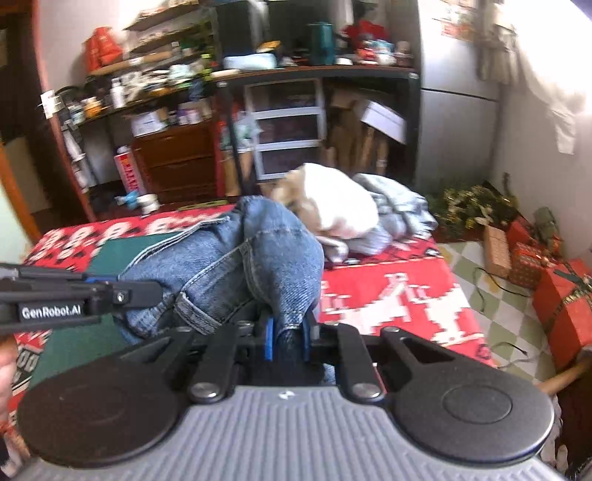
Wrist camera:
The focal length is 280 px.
<question>What's the range from the camera to pixel (214, 127)?
A) 2.72 m
B) 5.28 m
C) 1.40 m
D) 10.28 m</question>
<answer>C)</answer>
<question>Camera distance of pixel (59, 205)?
A) 0.82 m
B) 1.84 m
C) 1.23 m</question>
<answer>B)</answer>
<question>Determine the distance from pixel (59, 205) to pixel (180, 358).
A) 2.69 m
B) 0.85 m
C) 1.51 m</question>
<answer>A)</answer>
<question>Check which of pixel (180, 358) and pixel (357, 73) is farther from the camera.
A) pixel (357, 73)
B) pixel (180, 358)</question>
<answer>A)</answer>
